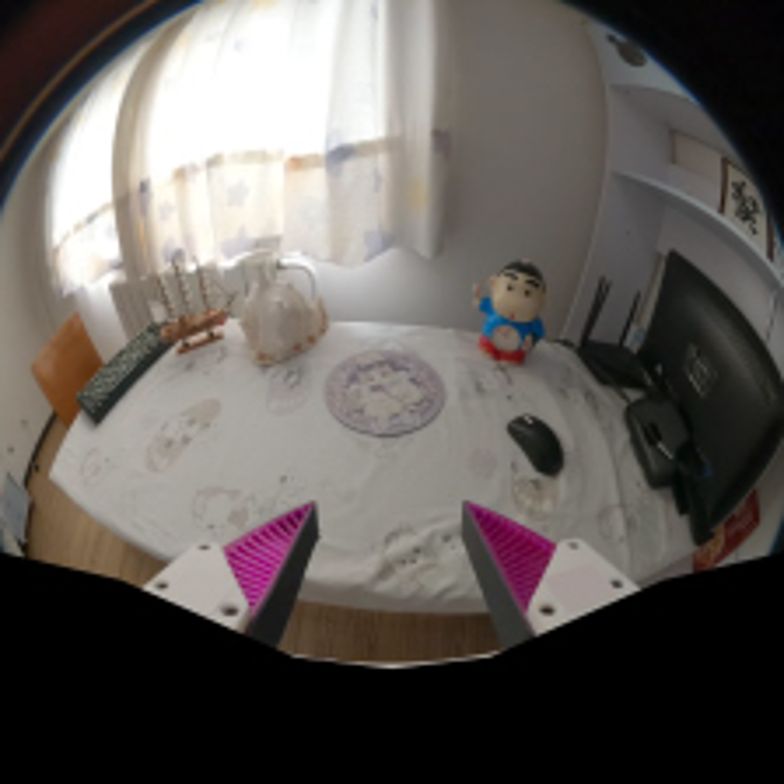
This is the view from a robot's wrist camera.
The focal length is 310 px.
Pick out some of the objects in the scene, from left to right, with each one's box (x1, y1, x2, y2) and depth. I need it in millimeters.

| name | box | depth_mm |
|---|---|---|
| wooden sailboat model | [158, 252, 234, 354] | 599 |
| round purple placemat | [326, 350, 444, 438] | 569 |
| cartoon boy figurine | [472, 259, 546, 364] | 536 |
| black computer mouse | [508, 413, 564, 476] | 475 |

